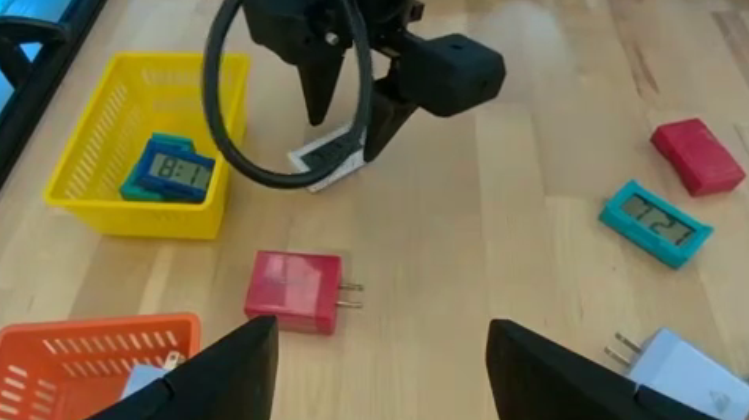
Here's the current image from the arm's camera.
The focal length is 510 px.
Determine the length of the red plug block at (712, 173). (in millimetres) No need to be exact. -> Around 64 mm
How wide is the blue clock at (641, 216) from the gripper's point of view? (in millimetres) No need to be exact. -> Around 36 mm
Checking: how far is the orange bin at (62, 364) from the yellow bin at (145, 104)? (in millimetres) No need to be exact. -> Around 232 mm
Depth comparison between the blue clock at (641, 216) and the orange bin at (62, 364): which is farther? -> The blue clock
